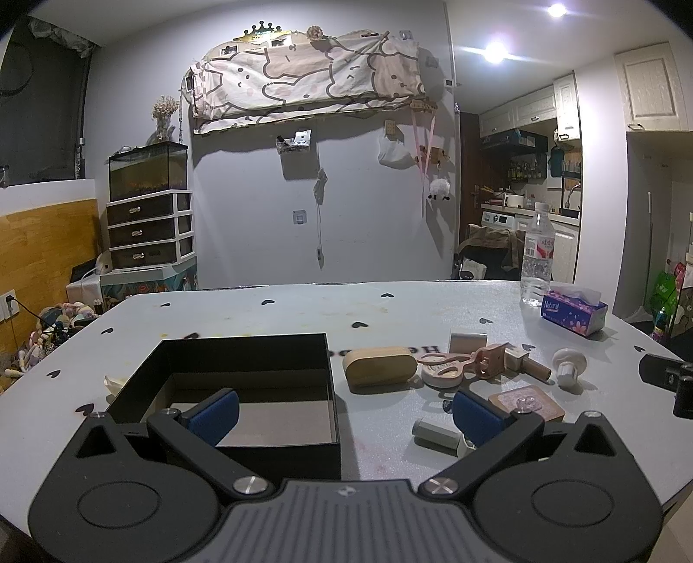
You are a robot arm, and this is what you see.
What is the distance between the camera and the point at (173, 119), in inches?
41.6 in
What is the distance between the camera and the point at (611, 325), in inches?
20.1 in
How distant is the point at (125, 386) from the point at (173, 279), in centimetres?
99.1 cm
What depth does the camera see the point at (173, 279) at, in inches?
43.4 in
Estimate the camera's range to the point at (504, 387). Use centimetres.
36.1 cm
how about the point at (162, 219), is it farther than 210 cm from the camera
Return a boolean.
False
